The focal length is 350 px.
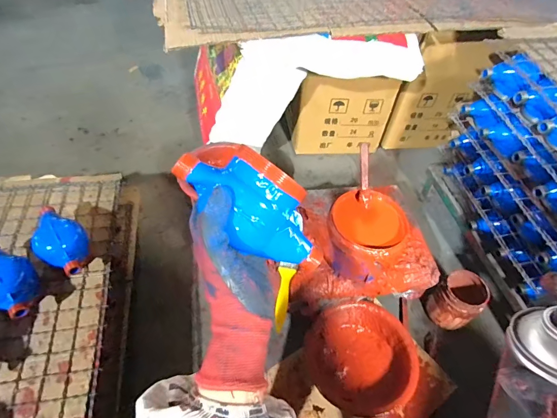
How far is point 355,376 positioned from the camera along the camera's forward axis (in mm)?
741

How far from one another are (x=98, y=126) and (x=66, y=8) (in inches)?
41.14

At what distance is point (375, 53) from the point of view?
32.43 inches

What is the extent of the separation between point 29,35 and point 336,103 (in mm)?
1552

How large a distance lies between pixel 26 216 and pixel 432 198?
3.489ft

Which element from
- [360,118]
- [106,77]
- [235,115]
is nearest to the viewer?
[235,115]

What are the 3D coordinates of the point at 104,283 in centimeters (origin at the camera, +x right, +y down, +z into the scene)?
(-32.2, 13.7, 65.9)

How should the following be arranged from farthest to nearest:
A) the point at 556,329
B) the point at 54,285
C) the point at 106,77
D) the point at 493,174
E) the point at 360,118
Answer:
the point at 106,77
the point at 360,118
the point at 493,174
the point at 54,285
the point at 556,329

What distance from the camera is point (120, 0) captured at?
6.165 feet

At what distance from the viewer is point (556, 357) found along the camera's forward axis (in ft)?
0.690

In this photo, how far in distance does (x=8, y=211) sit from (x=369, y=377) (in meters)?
0.829

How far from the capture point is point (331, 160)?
1212mm

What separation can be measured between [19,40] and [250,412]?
201.7 centimetres

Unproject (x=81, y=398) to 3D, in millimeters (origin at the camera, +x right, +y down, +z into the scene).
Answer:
(-294, 283, 537)

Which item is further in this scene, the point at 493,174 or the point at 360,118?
the point at 360,118

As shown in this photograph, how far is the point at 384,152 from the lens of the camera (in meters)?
1.229

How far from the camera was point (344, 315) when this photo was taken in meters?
0.784

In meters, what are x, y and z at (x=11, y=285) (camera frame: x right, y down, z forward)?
(-0.429, 0.122, 0.576)

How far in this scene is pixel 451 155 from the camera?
37.19 inches

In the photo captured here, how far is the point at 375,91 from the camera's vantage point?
1.017 metres

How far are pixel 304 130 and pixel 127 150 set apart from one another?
1.943ft

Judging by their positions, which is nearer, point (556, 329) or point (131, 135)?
point (556, 329)
